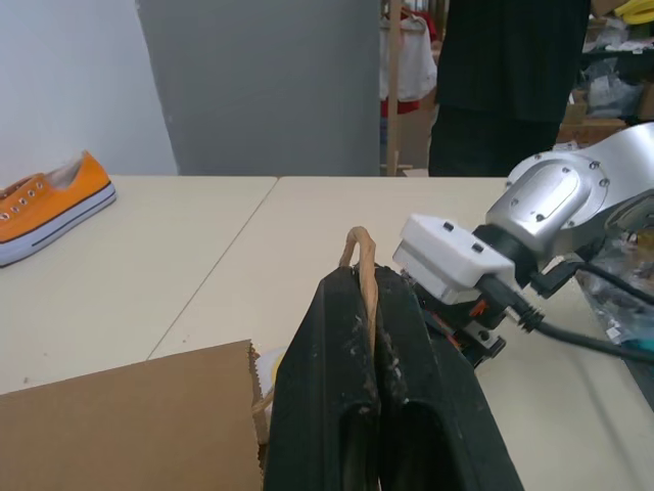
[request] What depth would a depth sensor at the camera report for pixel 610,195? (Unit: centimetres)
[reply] 23.0 centimeters
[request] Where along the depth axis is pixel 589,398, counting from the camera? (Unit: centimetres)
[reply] 27.8 centimeters
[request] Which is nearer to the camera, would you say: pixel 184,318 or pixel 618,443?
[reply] pixel 618,443
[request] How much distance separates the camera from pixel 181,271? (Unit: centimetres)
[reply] 44.6 centimeters
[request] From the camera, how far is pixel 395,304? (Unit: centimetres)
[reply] 7.2 centimeters
